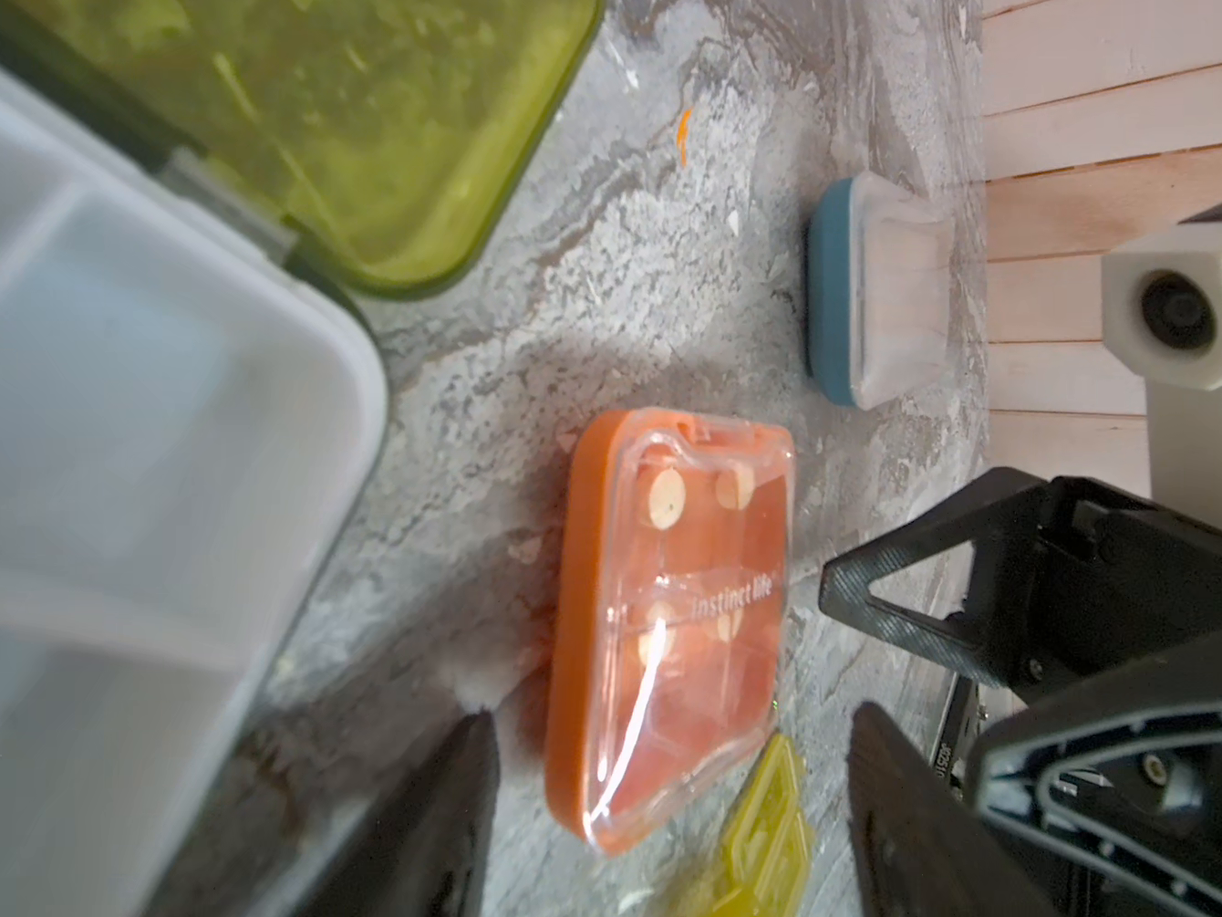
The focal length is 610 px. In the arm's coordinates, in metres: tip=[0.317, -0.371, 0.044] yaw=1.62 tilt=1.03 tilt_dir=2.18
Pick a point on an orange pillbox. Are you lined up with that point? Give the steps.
Orange pillbox: at (666, 620)
Going straight down, the gripper lands at: (632, 716)
Gap right in the picture ~ 0.009 m
Gap up in the picture ~ 0.013 m
Picture right, in the arm's axes = (cos(yaw), sin(yaw)) = (cos(1.62), sin(1.62)) = (-0.049, 0.999)
Picture up, in the arm's axes = (-sin(yaw), cos(yaw)) = (-0.999, -0.049)
Move = gap right * picture right + gap up * picture up = 0.009 * (-0.049, 0.999) + 0.013 * (-0.999, -0.049) = (-0.013, 0.008) m
New position = tip + move = (0.317, -0.371) + (-0.013, 0.008) = (0.304, -0.363) m
Distance to move = sqrt((-0.013)**2 + 0.008**2) = 0.015 m
Lined up (within 0.02 m)? 0.015 < 0.02, so yes
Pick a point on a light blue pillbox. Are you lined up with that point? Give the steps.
Light blue pillbox: at (873, 288)
Going straight down, the gripper lands at: (632, 716)
Gap right in the picture ~ 0.113 m
Gap up in the picture ~ 0.079 m
Picture right, in the arm's axes = (cos(yaw), sin(yaw)) = (cos(1.62), sin(1.62)) = (-0.049, 0.999)
Picture up, in the arm's axes = (-sin(yaw), cos(yaw)) = (-0.999, -0.049)
Move = gap right * picture right + gap up * picture up = 0.113 * (-0.049, 0.999) + 0.079 * (-0.999, -0.049) = (-0.084, 0.109) m
New position = tip + move = (0.317, -0.371) + (-0.084, 0.109) = (0.233, -0.262) m
Distance to move = sqrt((-0.084)**2 + 0.109**2) = 0.138 m
Lined up (within 0.02 m)? 0.138 >= 0.02, so no
